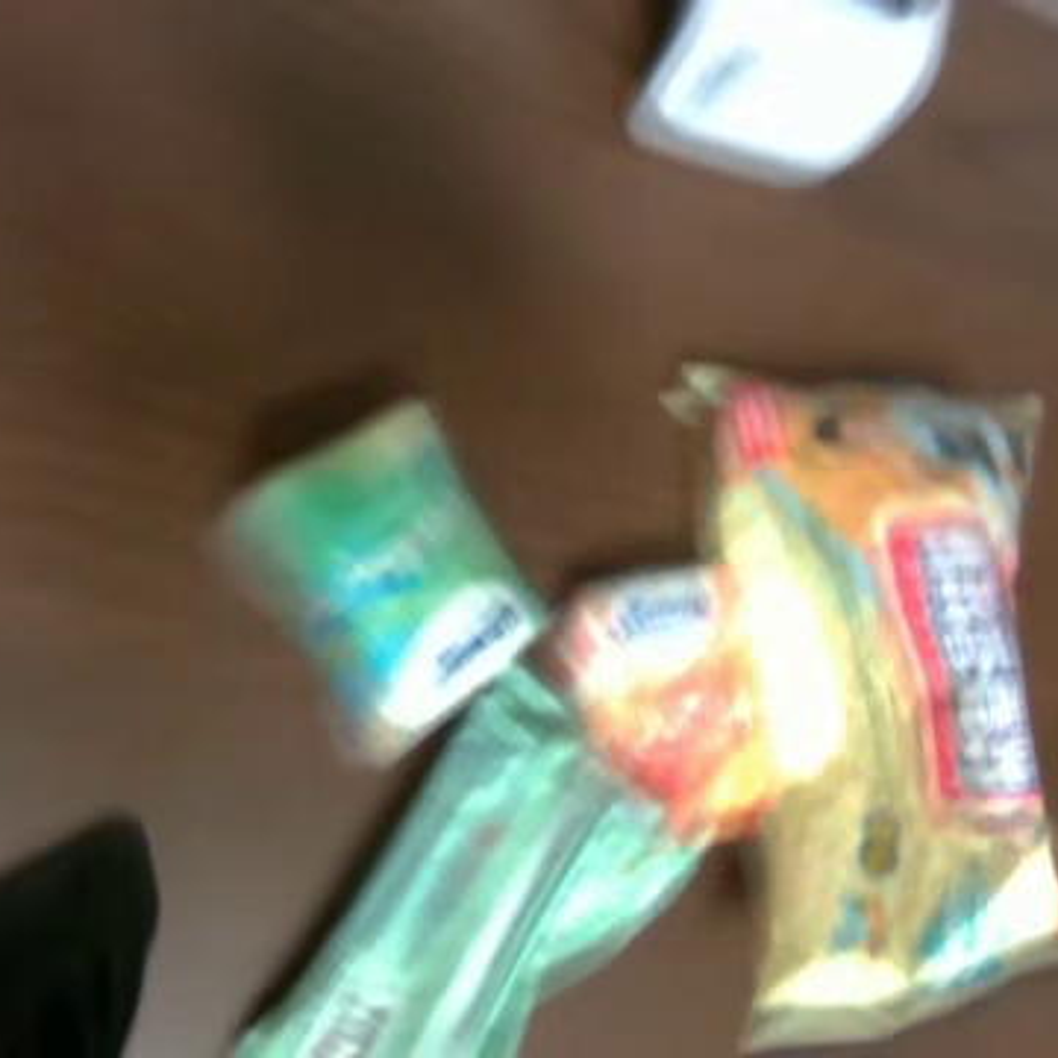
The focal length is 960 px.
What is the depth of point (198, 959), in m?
0.24
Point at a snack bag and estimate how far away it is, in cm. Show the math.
Location: (360, 545)
Edge pixels: (308, 455), (464, 698)
Size in pixels = √((464 − 308)² + (698 − 455)²) = 289 px
Physical size ≈ 7.1 cm
Distance from the camera = focal length × physical size ÷ size in pixels = 960 × 7.1 ÷ 289 = 23.6 cm
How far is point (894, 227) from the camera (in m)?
0.38
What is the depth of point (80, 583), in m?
0.24
